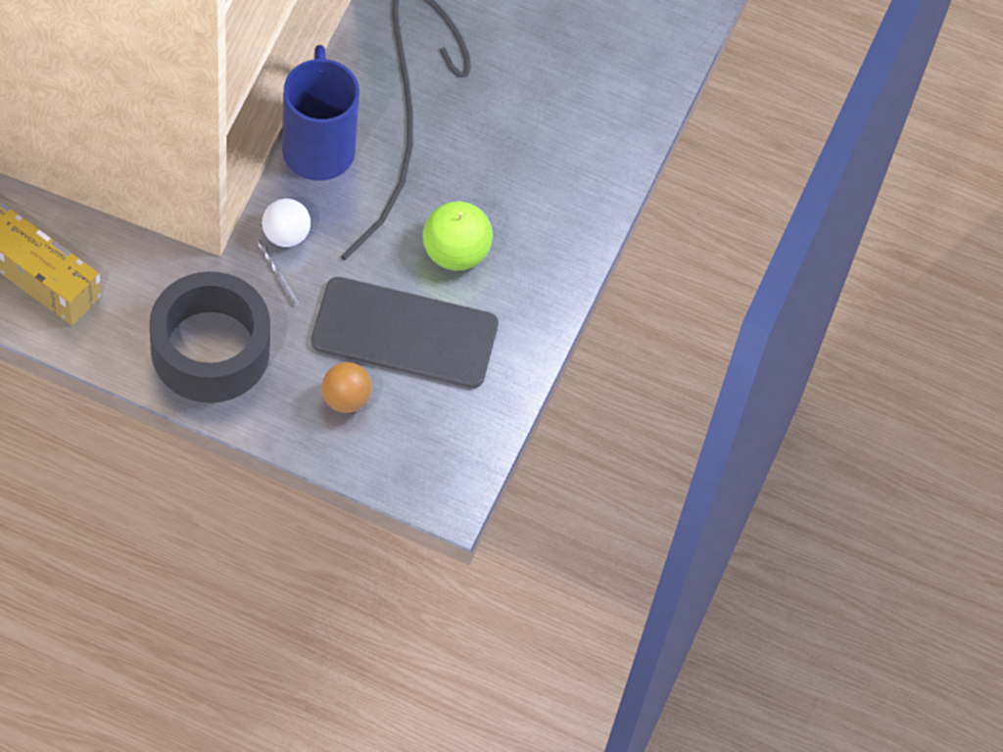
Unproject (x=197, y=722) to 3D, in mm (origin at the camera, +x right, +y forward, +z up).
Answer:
(-336, 3184, -383)

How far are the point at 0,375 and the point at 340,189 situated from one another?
0.881 metres

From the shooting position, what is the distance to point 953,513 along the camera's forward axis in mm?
3379

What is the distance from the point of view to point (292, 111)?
2537 mm

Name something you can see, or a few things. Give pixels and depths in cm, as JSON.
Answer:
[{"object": "ball", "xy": [346, 387], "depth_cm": 247.7}]

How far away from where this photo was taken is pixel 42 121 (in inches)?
97.98

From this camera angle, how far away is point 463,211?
2.551 m

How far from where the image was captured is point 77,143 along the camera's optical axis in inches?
98.33

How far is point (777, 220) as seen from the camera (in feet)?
11.637

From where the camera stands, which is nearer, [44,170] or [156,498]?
[44,170]

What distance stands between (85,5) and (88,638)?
3.602 feet

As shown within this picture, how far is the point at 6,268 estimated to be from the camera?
8.300 ft

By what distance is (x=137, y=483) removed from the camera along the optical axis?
3.313m

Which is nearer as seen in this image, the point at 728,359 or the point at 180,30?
the point at 180,30

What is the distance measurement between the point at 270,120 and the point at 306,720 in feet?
2.745

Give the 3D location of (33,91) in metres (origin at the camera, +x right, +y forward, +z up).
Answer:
(-0.398, 2.450, 0.242)

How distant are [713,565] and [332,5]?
0.665 m

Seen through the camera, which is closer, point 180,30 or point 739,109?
point 180,30
